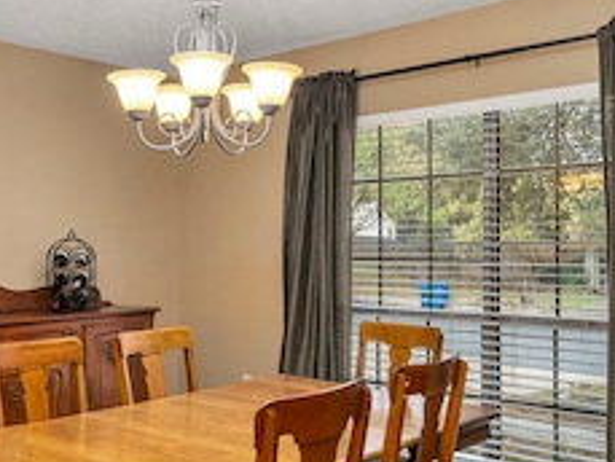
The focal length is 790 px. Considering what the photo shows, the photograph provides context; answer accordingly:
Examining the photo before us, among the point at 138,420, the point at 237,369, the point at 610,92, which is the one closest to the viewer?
the point at 138,420

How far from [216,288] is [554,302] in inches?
81.0

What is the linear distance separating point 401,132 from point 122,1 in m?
1.64

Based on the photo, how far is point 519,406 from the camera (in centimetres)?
403

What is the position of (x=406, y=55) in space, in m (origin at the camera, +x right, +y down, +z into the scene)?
(0.48, -0.91, 4.25)

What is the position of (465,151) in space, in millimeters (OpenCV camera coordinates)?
(771, -396, 4181)

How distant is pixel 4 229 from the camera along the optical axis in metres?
4.27

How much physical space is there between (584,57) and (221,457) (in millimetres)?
2492

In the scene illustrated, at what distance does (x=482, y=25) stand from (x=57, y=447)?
284 cm

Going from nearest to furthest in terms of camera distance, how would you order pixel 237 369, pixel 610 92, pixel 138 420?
1. pixel 138 420
2. pixel 610 92
3. pixel 237 369

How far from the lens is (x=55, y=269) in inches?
176

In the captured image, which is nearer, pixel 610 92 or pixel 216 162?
pixel 610 92

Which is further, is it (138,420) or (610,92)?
(610,92)

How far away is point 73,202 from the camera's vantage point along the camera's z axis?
464 cm

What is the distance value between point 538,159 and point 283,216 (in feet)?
4.58

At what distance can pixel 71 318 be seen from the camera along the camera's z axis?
4.02 metres

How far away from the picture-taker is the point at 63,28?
4088mm

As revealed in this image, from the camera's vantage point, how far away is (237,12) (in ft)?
13.1

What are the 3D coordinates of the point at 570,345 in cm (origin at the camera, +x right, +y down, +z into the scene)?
(120, 54, 389)

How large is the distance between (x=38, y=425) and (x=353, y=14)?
8.42 feet

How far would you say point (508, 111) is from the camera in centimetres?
404

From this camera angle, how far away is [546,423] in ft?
13.0
